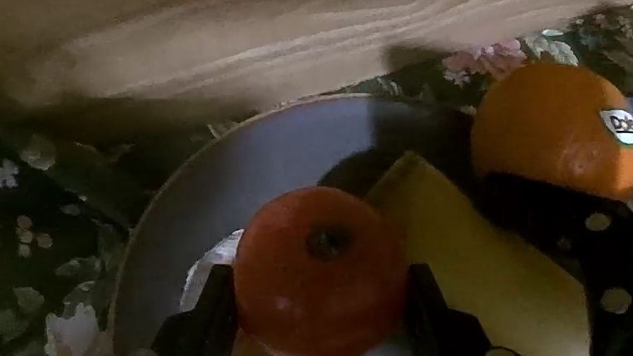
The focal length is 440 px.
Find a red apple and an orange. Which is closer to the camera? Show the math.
Red apple: at (321, 265), depth ≈ 9.6 cm
Orange: at (555, 124), depth ≈ 12.1 cm
Depths: 9.6 < 12.1
Closer to the camera: red apple
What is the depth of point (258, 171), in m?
0.17
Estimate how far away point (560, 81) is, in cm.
12.8
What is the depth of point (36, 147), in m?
0.11
